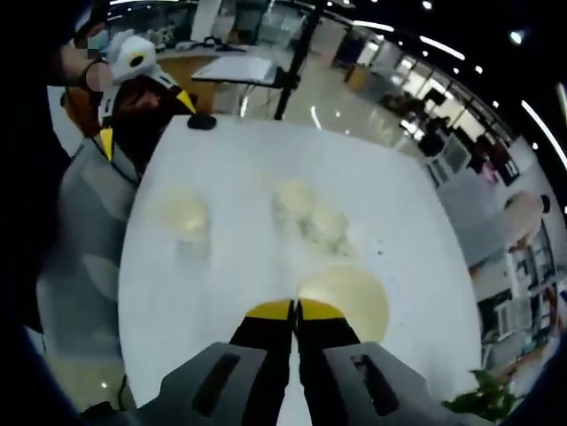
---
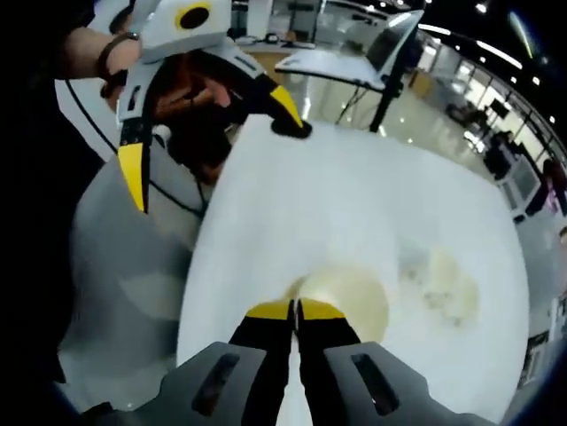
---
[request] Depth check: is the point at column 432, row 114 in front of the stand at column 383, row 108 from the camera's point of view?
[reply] nope
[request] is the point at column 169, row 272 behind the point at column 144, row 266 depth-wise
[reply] yep
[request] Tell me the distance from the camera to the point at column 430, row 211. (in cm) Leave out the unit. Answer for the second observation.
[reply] 34.7
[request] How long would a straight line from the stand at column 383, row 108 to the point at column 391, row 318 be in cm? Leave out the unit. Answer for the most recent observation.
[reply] 61.7
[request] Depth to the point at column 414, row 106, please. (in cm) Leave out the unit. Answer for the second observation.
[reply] 303.9
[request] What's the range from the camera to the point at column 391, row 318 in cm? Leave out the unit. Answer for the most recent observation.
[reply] 22.9
